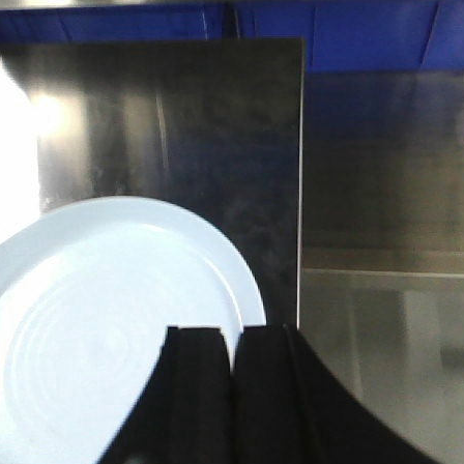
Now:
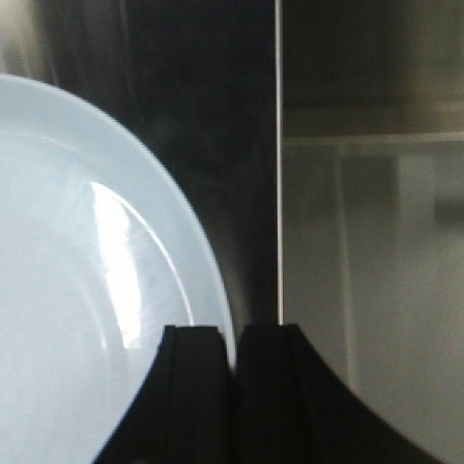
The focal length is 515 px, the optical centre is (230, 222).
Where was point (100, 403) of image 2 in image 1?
hidden
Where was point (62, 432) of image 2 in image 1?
hidden
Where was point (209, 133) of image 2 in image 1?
[263, 208]
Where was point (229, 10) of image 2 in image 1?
[275, 151]
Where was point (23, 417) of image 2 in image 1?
[157, 343]
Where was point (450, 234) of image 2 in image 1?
[456, 379]
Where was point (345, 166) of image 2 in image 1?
[357, 311]
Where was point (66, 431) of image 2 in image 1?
hidden
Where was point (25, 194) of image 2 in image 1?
[166, 230]
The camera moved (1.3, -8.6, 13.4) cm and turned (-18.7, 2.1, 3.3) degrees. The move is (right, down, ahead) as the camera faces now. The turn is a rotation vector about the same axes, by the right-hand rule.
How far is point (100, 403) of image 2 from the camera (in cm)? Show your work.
In image 1: hidden, so can't triangulate
Estimated depth: about 15.7 cm
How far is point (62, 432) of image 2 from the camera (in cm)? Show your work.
In image 1: hidden, so can't triangulate
Estimated depth: about 15.7 cm
